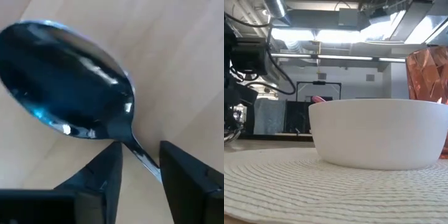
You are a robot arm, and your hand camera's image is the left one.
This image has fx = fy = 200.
### In the wrist camera's image, what's the vertical gap between the spoon located at (63,81) and the gripper's pointing direction? Answer in a sentence.
The spoon located at (63,81) is 39 mm up.

### What left-right shift would put the TCP in line with the spoon located at (63,81)? Tell me briefly.
32 mm left.

